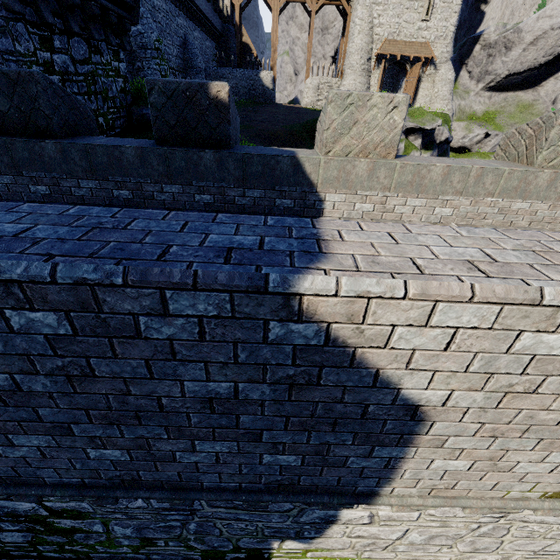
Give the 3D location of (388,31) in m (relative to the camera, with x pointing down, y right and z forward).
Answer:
(-24.67, 10.71, 27.75)

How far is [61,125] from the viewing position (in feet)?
16.3

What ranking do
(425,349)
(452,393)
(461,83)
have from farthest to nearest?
1. (461,83)
2. (452,393)
3. (425,349)

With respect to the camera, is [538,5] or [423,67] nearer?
[423,67]

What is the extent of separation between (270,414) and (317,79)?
3867 cm

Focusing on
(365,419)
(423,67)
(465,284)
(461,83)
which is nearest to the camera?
(465,284)

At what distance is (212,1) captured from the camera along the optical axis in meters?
30.7

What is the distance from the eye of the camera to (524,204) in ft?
17.3

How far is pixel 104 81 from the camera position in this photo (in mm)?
9141

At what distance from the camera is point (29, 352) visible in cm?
176

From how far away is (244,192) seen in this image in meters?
5.18

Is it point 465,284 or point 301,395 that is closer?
point 465,284

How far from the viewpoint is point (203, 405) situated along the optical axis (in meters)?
2.05

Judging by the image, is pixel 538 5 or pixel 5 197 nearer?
pixel 5 197

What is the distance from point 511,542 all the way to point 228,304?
713 cm

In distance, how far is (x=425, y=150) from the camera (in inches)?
958

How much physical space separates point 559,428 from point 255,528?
4667 mm

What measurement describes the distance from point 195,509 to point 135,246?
178 inches

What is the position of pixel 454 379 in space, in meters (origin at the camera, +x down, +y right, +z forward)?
(0.67, 1.17, 1.88)

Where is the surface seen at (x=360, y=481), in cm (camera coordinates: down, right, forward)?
(193, 77, 268)

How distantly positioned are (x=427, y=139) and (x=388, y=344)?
28.6 m

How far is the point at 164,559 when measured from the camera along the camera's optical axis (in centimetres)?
554

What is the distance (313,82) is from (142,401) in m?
38.4
